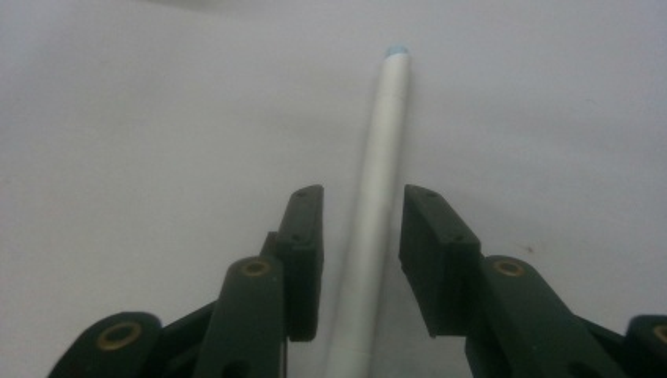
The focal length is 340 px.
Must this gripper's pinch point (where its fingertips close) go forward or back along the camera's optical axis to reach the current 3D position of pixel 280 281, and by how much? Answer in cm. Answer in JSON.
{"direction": "back", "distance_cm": 4.8}

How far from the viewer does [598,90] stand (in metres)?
0.14

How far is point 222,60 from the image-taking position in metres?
0.17

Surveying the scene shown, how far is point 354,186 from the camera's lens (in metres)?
0.13

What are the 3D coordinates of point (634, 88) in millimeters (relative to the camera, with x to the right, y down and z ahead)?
(127, -42, 143)

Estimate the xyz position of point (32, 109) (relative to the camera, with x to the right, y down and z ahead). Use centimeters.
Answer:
(-14.2, -3.7, 16.0)

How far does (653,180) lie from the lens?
12.6cm

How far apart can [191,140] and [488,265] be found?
12.6 cm

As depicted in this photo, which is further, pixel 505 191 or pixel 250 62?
pixel 250 62

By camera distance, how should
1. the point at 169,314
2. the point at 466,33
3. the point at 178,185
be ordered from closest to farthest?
the point at 169,314
the point at 178,185
the point at 466,33

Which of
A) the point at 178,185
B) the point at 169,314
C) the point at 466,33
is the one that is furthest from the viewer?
the point at 466,33

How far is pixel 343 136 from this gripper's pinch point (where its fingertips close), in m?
0.04

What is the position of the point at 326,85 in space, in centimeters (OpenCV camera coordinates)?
(-0.3, -4.6, 15.4)

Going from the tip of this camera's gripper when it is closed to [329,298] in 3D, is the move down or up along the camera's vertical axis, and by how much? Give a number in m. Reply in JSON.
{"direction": "down", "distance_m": 0.031}

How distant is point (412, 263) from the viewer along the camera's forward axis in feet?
0.28

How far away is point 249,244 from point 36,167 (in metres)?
0.10

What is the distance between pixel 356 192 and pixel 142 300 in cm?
8.6

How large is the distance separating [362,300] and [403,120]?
0.245 feet

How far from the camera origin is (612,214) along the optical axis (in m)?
0.12

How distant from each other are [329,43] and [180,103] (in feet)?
0.25

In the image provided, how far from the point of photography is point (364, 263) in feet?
0.38

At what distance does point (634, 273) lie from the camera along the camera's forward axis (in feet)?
0.37

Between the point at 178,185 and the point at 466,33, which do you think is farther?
the point at 466,33

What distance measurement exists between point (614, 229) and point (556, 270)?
1.08 inches

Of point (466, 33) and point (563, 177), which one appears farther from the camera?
point (466, 33)

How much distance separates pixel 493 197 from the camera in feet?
0.42

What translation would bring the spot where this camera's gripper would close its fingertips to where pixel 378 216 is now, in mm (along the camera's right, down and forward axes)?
(8, 3, 11)
